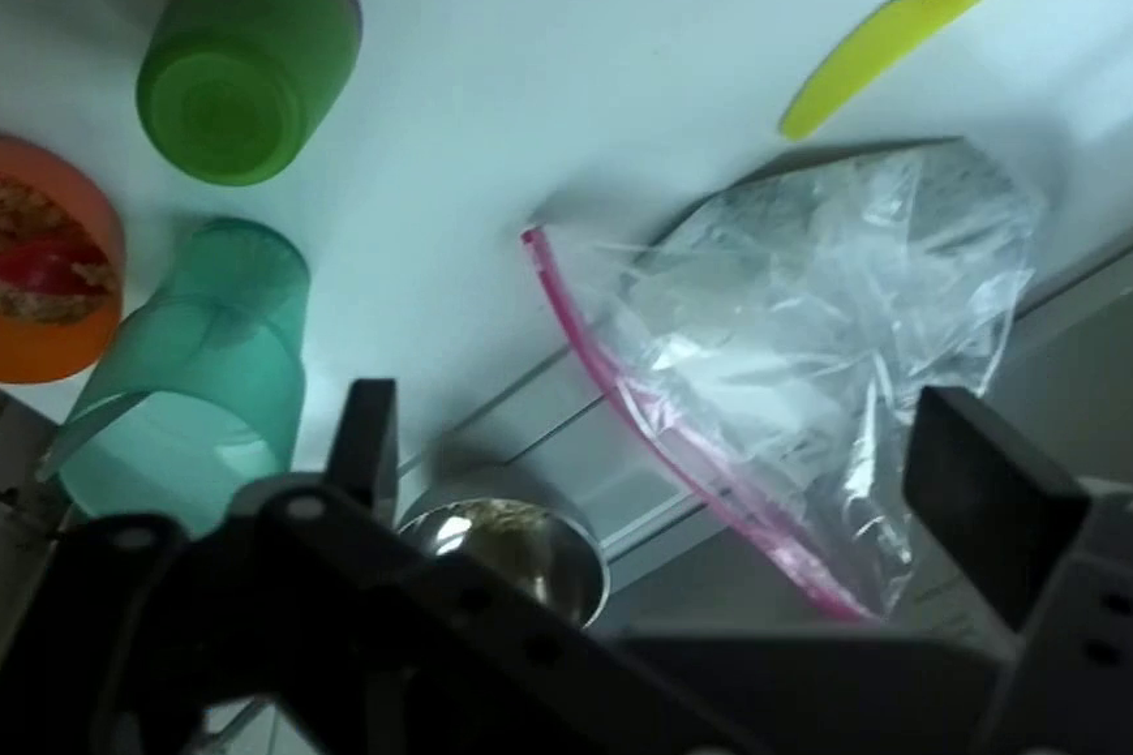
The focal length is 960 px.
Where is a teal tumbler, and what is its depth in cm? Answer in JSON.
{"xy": [222, 313], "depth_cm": 38.8}
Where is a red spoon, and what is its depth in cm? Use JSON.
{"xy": [37, 264], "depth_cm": 44.0}
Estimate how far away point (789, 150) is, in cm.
42.8
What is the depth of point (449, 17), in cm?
39.7
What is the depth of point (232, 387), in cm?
35.5
